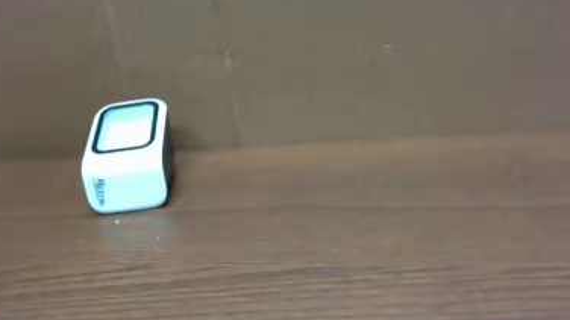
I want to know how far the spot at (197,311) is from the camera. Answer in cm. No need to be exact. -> Looks like 37 cm.
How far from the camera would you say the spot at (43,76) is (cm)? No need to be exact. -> It's about 65 cm away.
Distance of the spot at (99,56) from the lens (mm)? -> That's 626 mm.
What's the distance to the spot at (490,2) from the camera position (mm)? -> The camera is 538 mm from the spot at (490,2).
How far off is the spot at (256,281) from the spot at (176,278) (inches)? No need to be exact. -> Somewhere around 3 in.
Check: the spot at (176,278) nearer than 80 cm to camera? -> yes
